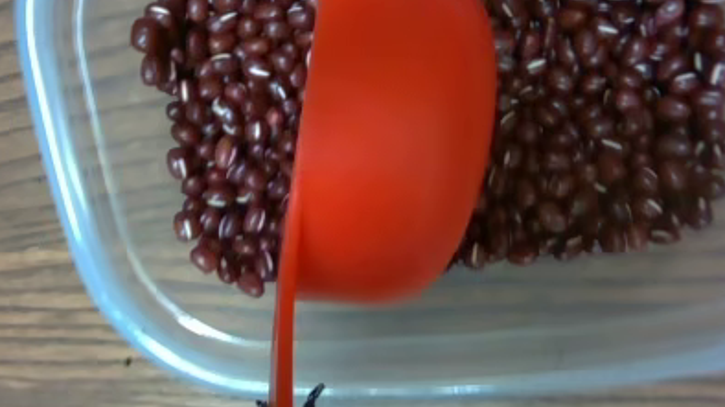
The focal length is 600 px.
camera depth of the spot at pixel x=245, y=109:
14.6 centimeters
measured depth of the spot at pixel x=551, y=45:
15.5 centimeters
the spot at pixel x=188, y=124 or the spot at pixel x=330, y=354 in front:
The spot at pixel x=188, y=124
Distance (the spot at pixel x=245, y=109, the spot at pixel x=78, y=35):
7.7 centimeters
depth of the spot at pixel x=78, y=35:
18.2 centimeters
the spot at pixel x=562, y=238 range from camera:
15.0 centimeters
estimated 3D distance, the spot at pixel x=562, y=238 to the spot at pixel x=551, y=45:
4.8 centimeters
